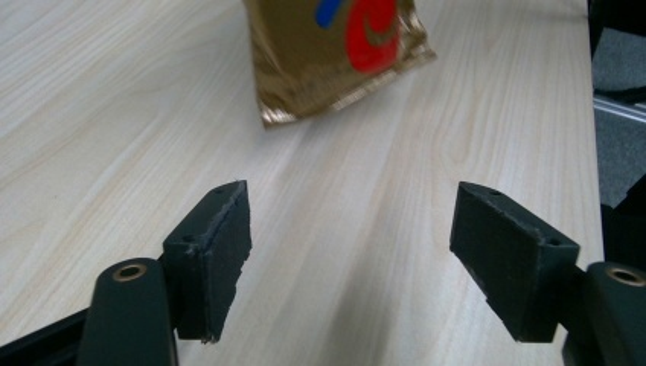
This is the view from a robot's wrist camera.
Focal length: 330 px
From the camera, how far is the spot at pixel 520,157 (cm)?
17.5
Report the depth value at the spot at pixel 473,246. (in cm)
9.1
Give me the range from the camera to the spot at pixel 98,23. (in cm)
22.0
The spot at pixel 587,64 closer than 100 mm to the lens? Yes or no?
No
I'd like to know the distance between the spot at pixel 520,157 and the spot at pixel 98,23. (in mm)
277
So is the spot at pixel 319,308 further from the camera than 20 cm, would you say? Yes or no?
No
